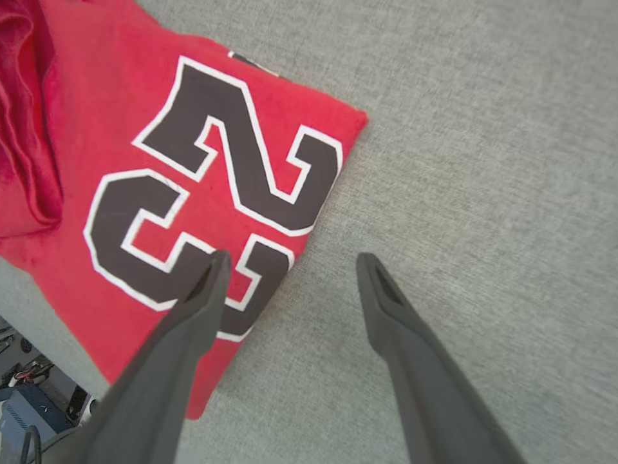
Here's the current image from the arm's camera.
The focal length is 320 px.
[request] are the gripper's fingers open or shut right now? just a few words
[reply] open, with a gap between them
[request] Going by depth from the camera, is the spot at (255, 236) the nearer one relative to the spot at (40, 333)? Reply YES or NO.
[reply] YES
[request] In this picture, how far from the camera is the spot at (342, 153), in centimetres?
[reply] roughly 12 cm
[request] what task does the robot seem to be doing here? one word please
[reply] folding
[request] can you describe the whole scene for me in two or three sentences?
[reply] a red piece of clothing with big black numbers outlined in white lies on a grey surface, on the left side of the view. two dark gripper fingers reach in from the bottom, with one overlapping the fabric. some dark equipment and cables show in the bottom left corner.
[request] What depth would a depth sensor at the camera report for the garment at (177, 161), in centimetres?
[reply] roughly 12 cm
[request] How far apart are the garment at (177, 161) and the spot at (362, 370) in real space, point to point, in centimetres?
[reply] roughly 11 cm
